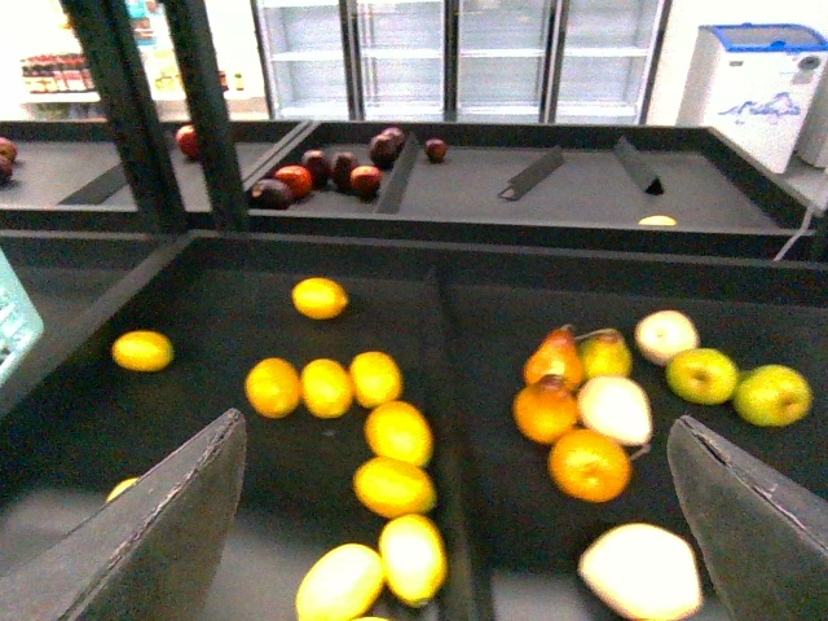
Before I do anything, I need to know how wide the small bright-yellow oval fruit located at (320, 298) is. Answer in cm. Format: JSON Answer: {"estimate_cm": 9.0}
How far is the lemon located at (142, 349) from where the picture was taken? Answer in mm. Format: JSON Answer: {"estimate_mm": 741}
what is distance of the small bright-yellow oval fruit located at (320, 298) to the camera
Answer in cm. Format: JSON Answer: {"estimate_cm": 84.5}
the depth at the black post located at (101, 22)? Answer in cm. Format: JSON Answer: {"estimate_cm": 76.6}
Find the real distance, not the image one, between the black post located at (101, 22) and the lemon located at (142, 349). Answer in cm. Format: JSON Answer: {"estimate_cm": 49.7}
